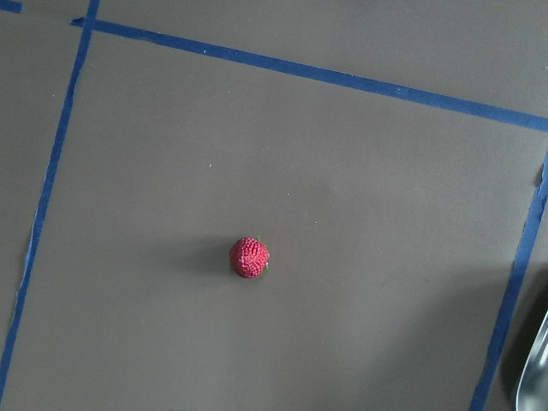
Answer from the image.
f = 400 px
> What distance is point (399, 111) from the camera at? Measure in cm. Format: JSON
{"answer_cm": 30.9}
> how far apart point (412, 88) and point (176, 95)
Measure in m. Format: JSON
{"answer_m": 0.193}
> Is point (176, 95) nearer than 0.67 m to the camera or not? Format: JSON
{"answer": true}
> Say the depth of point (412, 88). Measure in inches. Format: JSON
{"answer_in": 12.1}
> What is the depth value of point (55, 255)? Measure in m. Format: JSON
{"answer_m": 0.359}
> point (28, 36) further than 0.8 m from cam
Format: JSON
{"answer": false}
